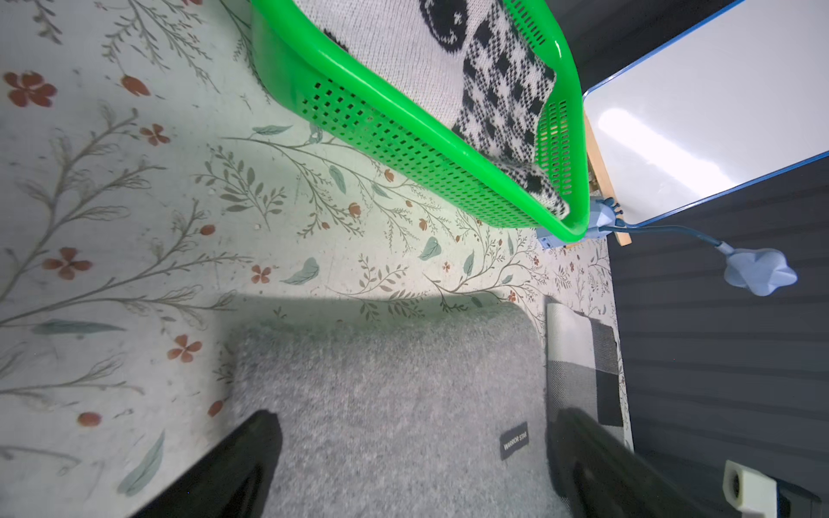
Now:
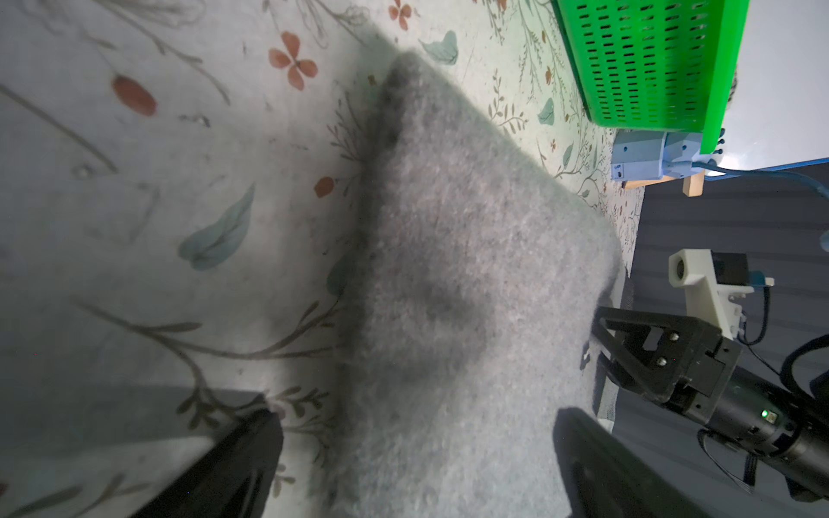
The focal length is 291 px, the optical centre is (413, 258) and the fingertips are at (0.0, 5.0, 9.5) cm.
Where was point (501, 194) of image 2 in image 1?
[326, 384]
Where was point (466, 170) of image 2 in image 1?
[290, 384]
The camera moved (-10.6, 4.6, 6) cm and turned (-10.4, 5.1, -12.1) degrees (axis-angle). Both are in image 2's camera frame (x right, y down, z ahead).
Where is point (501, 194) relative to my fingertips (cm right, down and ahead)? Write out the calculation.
Match in image 1: (326, 384)
Lens distortion: small
Corrected for the turn = (326, 384) rotated by (10.4, -5.1, 12.1) degrees = (284, 306)
Parallax in x = 284 − 501 = -217 px
Pixels from centre = 284 − 413 = -129 px
Depth = (focal length × move right − pixels from centre × move ahead) / parallax = (291 × (-10.6) − (-129) × 6) / (-217) = (-3084.6 − (-774)) / (-217) = -2310.6 / (-217) = 10.6 cm
Right of the camera = (x − centre x) × depth / focal length = (501 − 413) × 10.6 / 291 = 3.2 cm
Down from the camera = (y − centre y) × depth / focal length = (194 − 258) × 10.6 / 291 = -2.3 cm
From the fingertips = (right, down, depth) − fingertips = (3.2, -2.3, 10.6) − (0.0, 5.0, 9.5) = (3.2, -7.3, 1.1) cm
Between the fingers? no
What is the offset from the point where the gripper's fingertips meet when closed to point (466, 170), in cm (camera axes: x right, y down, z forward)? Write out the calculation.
Match in image 1: (290, 384)
Lens distortion: small
Corrected for the turn = (290, 384) rotated by (10.4, -5.1, 12.1) degrees = (247, 299)
Parallax in x = 247 − 466 = -219 px
Pixels from centre = 247 − 413 = -166 px
Depth = (focal length × move right − pixels from centre × move ahead) / parallax = (291 × (-10.6) − (-166) × 6) / (-219) = (-3084.6 − (-996)) / (-219) = -2088.6 / (-219) = 9.5 cm
Right of the camera ≈ 1.7 cm
Down from the camera ≈ -2.7 cm
From the fingertips = (right, down, depth) − fingertips = (1.7, -2.7, 9.5) − (0.0, 5.0, 9.5) = (1.7, -7.7, 0.0) cm
Between the fingers? no
